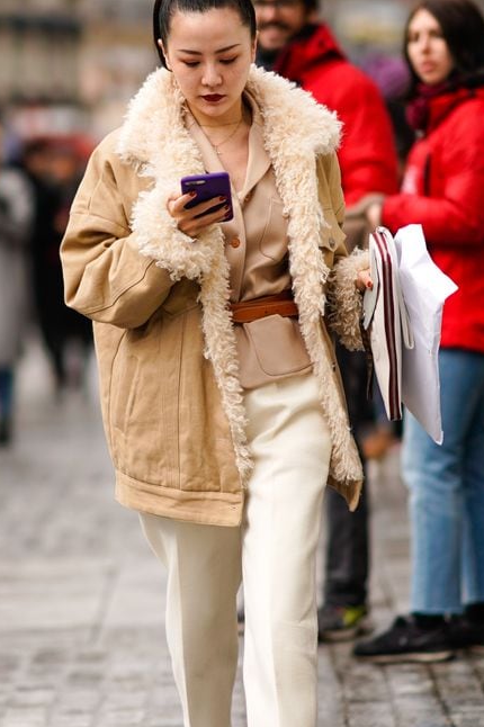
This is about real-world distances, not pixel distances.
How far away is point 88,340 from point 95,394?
34.0 inches

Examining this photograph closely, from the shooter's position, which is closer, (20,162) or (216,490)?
(216,490)

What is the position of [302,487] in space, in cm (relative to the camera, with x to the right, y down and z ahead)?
(13, 26, 964)

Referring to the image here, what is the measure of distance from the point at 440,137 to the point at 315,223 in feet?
13.0

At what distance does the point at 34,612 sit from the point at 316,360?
7.03 m

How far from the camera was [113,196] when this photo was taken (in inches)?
383

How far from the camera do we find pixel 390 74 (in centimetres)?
2017

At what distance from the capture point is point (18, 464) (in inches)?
1043

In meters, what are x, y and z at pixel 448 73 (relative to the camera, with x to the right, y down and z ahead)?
(0.63, -0.88, 13.84)

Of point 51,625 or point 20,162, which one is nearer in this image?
point 51,625

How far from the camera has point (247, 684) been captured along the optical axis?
9.57m

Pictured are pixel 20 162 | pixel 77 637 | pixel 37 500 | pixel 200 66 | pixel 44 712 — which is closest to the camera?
pixel 200 66

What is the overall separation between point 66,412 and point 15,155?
550 cm

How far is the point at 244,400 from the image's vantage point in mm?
9726

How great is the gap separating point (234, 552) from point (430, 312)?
0.71 metres

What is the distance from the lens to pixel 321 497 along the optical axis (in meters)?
9.75

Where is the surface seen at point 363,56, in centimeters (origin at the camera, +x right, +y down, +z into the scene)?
(75, -191, 2830)

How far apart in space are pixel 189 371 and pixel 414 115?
445 cm

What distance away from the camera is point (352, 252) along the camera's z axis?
10379 mm

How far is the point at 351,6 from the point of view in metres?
75.2

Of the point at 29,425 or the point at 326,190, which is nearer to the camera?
the point at 326,190

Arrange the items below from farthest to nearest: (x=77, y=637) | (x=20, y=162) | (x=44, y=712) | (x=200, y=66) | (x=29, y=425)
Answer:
(x=20, y=162) > (x=29, y=425) > (x=77, y=637) > (x=44, y=712) > (x=200, y=66)

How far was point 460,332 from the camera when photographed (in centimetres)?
1354
